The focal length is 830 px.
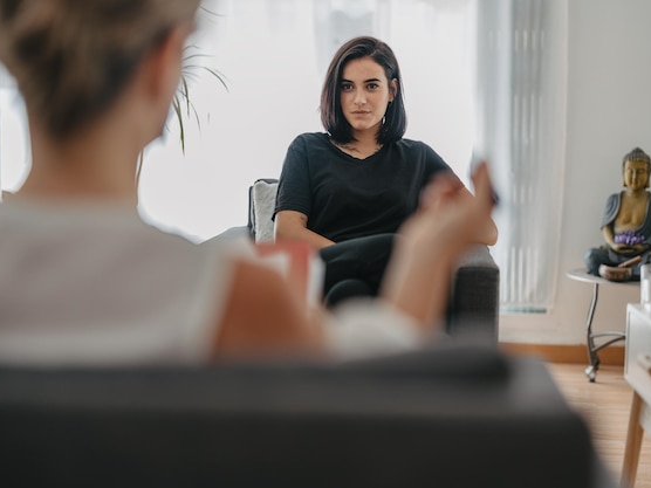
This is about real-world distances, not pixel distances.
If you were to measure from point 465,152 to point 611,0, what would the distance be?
0.89m

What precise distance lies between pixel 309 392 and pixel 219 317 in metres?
0.10

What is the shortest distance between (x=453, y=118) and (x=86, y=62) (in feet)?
10.6

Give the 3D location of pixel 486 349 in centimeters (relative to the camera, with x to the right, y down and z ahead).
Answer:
(9, 6, 47)

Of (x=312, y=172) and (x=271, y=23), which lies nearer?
(x=312, y=172)

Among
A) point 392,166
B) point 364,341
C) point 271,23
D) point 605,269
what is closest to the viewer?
point 364,341

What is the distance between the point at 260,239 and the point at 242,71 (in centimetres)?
117

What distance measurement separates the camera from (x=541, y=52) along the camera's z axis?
353 cm

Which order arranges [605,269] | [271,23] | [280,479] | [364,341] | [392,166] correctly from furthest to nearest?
[271,23], [605,269], [392,166], [364,341], [280,479]

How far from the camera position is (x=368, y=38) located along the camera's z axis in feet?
8.93

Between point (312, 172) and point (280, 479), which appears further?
point (312, 172)

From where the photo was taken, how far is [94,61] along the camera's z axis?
1.90 ft

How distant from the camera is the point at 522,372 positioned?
1.60 feet

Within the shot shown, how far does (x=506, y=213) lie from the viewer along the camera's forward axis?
3.64 meters

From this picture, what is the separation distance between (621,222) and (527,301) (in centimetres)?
56

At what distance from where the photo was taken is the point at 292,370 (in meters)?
0.47

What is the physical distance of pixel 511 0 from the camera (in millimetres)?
3535

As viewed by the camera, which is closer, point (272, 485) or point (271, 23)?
point (272, 485)

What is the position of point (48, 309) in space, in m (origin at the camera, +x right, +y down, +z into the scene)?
(-0.18, 0.04, 0.53)

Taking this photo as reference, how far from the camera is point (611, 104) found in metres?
3.57

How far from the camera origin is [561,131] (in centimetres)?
357

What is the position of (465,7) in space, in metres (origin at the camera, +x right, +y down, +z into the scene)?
(0.61, -1.03, 3.60)

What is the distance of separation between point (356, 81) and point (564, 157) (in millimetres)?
1341
